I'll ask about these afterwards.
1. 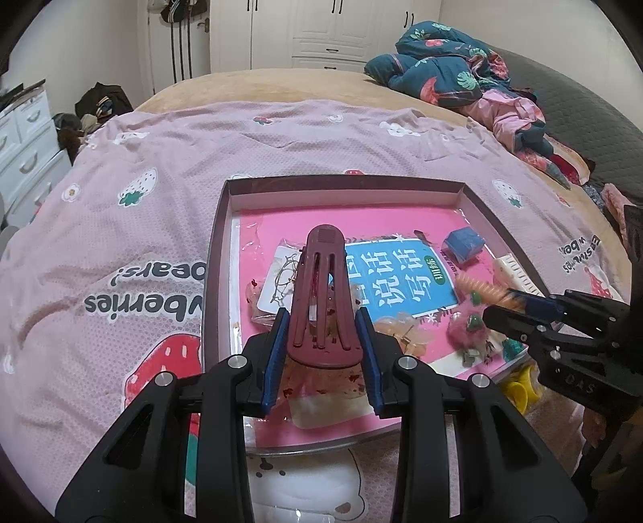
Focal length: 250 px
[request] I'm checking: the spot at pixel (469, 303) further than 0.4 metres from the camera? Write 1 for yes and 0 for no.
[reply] 0
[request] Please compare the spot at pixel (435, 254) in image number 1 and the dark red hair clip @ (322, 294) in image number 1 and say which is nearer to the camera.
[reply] I'd say the dark red hair clip @ (322, 294) in image number 1.
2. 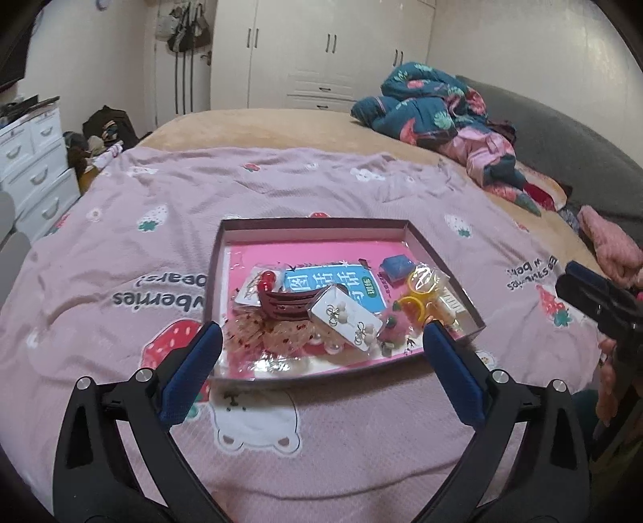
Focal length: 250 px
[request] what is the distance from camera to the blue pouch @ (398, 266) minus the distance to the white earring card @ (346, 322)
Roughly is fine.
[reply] It's 0.10 metres farther away.
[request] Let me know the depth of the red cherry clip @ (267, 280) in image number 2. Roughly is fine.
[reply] The camera is 0.26 metres from the red cherry clip @ (267, 280) in image number 2.
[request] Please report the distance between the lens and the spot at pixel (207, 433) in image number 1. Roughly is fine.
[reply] Roughly 0.05 metres.
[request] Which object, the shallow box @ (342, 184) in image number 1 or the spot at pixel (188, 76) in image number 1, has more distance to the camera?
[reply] The spot at pixel (188, 76) in image number 1 is further.
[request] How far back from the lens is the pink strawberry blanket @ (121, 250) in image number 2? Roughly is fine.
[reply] 0.28 metres, roughly.
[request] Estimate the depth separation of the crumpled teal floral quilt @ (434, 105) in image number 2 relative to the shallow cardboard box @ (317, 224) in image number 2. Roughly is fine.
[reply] By about 0.61 metres.
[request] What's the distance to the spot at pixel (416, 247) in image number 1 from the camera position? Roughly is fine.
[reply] It's roughly 0.24 metres from the lens.
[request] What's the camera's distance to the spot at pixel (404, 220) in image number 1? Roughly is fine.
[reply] That's 0.27 metres.
